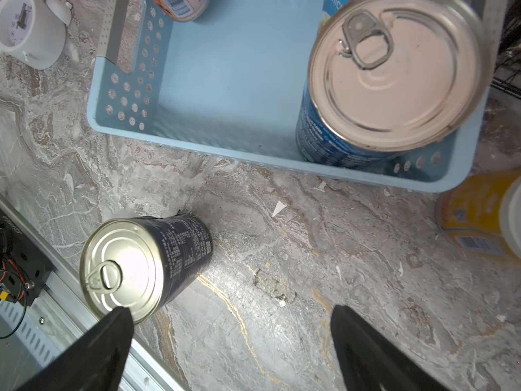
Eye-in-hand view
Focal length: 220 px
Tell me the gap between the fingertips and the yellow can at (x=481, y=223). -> approximately 18.5 centimeters
